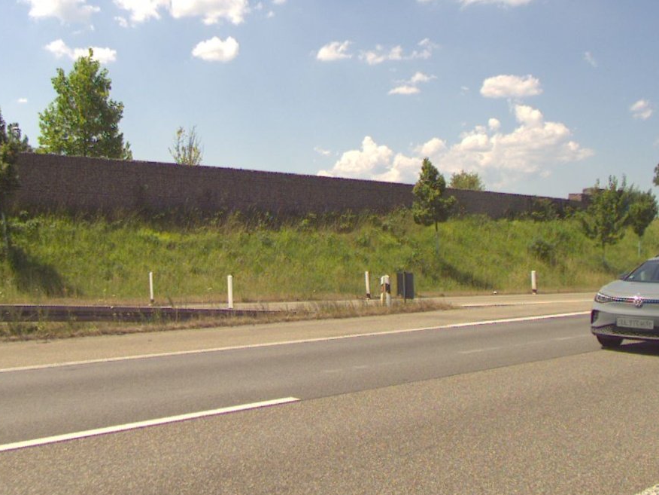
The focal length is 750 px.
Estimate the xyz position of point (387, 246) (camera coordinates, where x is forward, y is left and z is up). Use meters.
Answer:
(39.22, -2.90, 0.03)

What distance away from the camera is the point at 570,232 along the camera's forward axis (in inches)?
2015

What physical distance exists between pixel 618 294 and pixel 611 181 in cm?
3851

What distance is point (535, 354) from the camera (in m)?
12.0

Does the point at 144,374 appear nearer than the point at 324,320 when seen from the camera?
Yes

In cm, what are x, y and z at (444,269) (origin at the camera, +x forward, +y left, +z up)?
(3926, -574, -108)

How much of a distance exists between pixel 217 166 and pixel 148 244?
21.8 feet

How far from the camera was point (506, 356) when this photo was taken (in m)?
11.8

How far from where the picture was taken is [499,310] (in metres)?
22.1

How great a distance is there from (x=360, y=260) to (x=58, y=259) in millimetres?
15071

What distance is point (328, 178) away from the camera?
132 ft

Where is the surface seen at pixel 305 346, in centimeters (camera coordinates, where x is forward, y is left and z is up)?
(1237, 41, -158)

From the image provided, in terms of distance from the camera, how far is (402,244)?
131 ft

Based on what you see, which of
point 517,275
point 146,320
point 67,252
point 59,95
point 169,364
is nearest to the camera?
point 169,364

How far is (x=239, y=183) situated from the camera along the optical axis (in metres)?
36.3

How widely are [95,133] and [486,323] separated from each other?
29.6 metres

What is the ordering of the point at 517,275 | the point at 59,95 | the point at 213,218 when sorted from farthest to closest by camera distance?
the point at 517,275, the point at 59,95, the point at 213,218

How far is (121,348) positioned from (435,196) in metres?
28.8

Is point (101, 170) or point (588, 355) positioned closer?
point (588, 355)

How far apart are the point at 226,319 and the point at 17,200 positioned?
54.4 feet

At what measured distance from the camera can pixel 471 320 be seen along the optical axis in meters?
18.1

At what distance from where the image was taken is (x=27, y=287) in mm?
24243

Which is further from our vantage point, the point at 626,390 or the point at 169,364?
the point at 169,364
